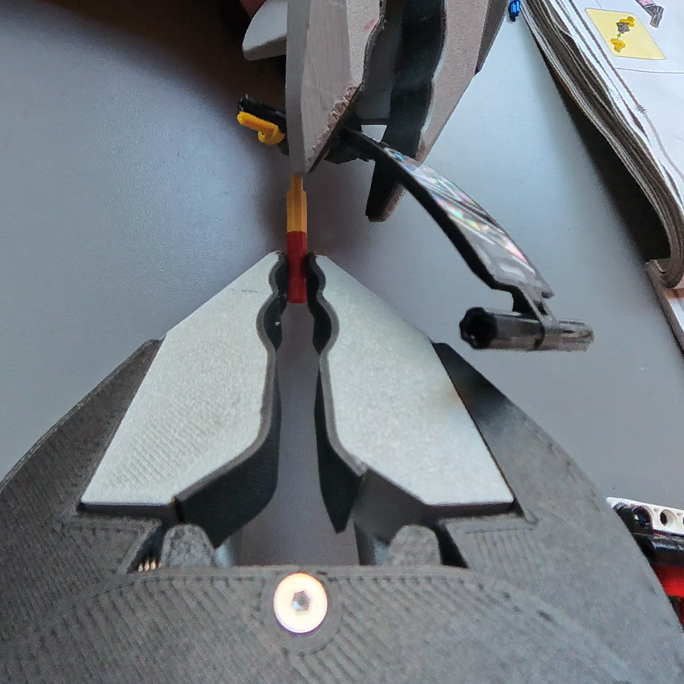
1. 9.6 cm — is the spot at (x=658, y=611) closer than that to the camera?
Yep.
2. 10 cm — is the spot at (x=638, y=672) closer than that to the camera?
Yep.
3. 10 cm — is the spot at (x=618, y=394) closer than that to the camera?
Nope.
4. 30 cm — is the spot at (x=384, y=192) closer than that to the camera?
Yep.
